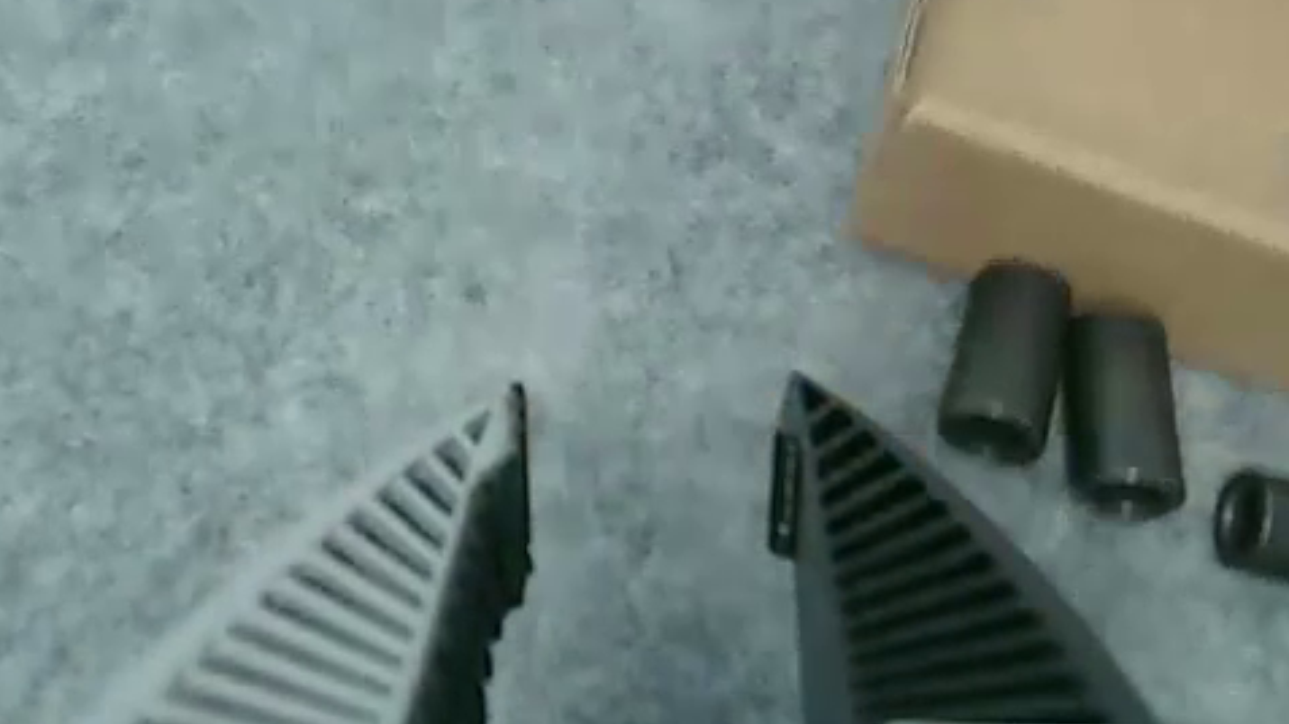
Please tell me the depth of the sleeves as seen from the camera. Give it in inches. Round it. 8 in
1.1 in wide hole, the sleeves pass or not
Return a boolean. true
